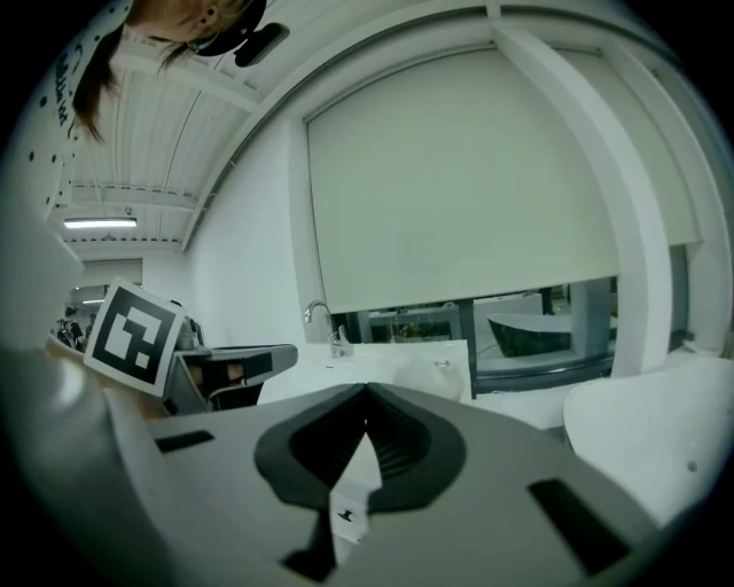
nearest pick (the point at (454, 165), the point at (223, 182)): the point at (454, 165)
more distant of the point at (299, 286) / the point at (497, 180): the point at (299, 286)
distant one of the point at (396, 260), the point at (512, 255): the point at (396, 260)
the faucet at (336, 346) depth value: 0.700 m
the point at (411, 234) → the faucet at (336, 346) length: 0.596 m
